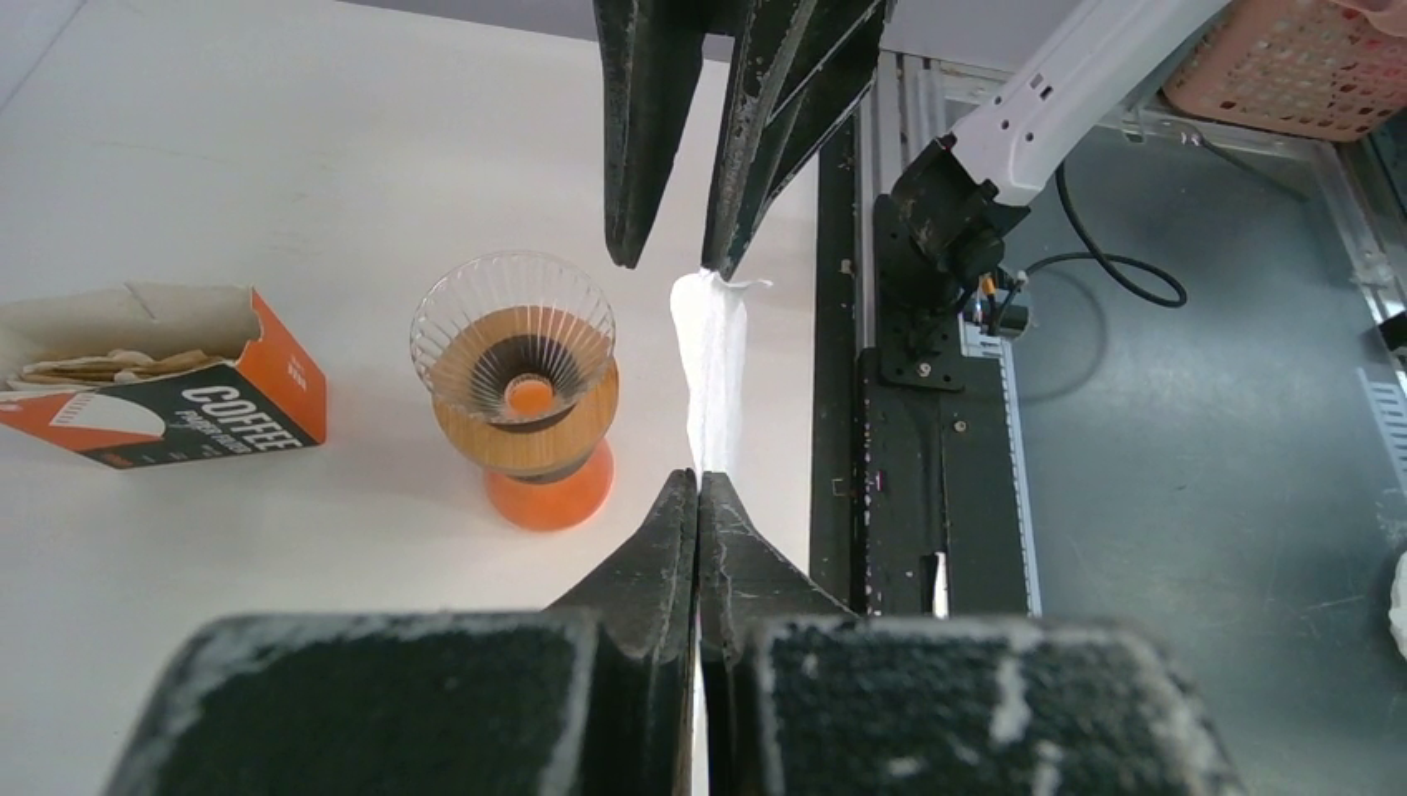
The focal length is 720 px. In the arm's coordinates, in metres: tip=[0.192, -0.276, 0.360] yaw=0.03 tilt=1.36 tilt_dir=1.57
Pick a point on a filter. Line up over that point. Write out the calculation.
Filter: pixel (515, 322)
Going straight down, the gripper lands at: (650, 678)
Offset right in the picture ≈ -0.083 m
Offset up in the picture ≈ 0.165 m
Picture right, in the arm's axes = (cos(yaw), sin(yaw)) = (cos(0.03), sin(0.03)) = (1.000, 0.030)
Picture up, in the arm's axes = (-sin(yaw), cos(yaw)) = (-0.030, 1.000)
Move = offset right · picture right + offset up · picture up = -0.083 · (1.000, 0.030) + 0.165 · (-0.030, 1.000) = (-0.088, 0.163) m
Goal = tip + move = (0.192, -0.276) + (-0.088, 0.163) = (0.104, -0.113) m
Distance to move = √((-0.088)² + 0.163²) = 0.185 m
Already lined up (within 0.02 m)? 0.185 ≥ 0.02, so no
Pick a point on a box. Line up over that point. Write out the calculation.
Box: pixel (241, 407)
Going straight down, the gripper lands at: (650, 678)
Offset right in the picture ≈ -0.251 m
Offset up in the picture ≈ 0.142 m
Picture right, in the arm's axes = (cos(yaw), sin(yaw)) = (cos(0.03), sin(0.03)) = (1.000, 0.030)
Picture up, in the arm's axes = (-sin(yaw), cos(yaw)) = (-0.030, 1.000)
Move = offset right · picture right + offset up · picture up = -0.251 · (1.000, 0.030) + 0.142 · (-0.030, 1.000) = (-0.255, 0.134) m
Goal = tip + move = (0.192, -0.276) + (-0.255, 0.134) = (-0.063, -0.142) m
Distance to move = √((-0.255)² + 0.134²) = 0.288 m
Already lined up (within 0.02 m)? 0.288 ≥ 0.02, so no
